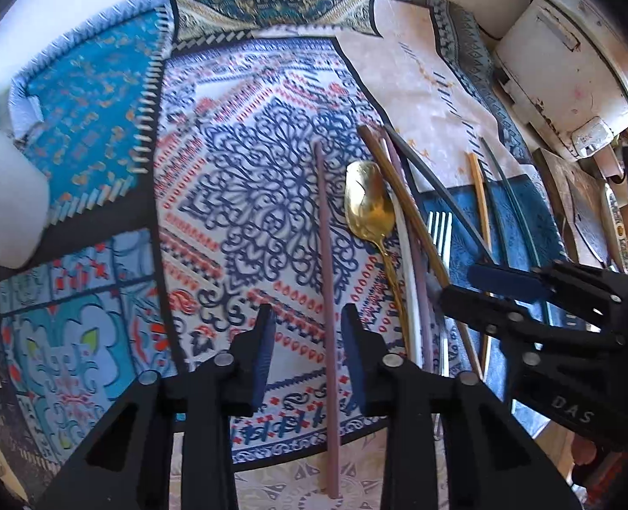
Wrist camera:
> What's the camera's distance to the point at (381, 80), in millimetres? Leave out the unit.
191
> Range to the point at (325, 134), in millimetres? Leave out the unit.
163
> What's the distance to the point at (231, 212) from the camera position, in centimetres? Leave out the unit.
14.0
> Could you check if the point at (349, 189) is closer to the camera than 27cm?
yes
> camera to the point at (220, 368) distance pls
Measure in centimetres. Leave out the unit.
7.2
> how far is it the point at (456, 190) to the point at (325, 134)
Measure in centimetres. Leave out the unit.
11.2
